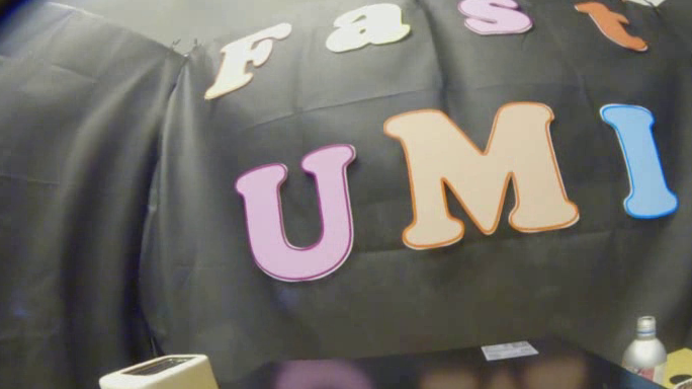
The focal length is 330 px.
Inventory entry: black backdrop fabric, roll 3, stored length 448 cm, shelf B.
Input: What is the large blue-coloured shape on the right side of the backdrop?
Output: It is a cut-out letter I.
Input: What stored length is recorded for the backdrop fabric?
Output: The recorded stored length is 448 cm.
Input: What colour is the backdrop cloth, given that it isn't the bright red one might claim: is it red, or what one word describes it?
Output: Black
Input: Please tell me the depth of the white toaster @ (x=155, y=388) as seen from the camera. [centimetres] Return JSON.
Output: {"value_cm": 34.0}
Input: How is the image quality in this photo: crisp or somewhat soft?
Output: Somewhat soft and hazy
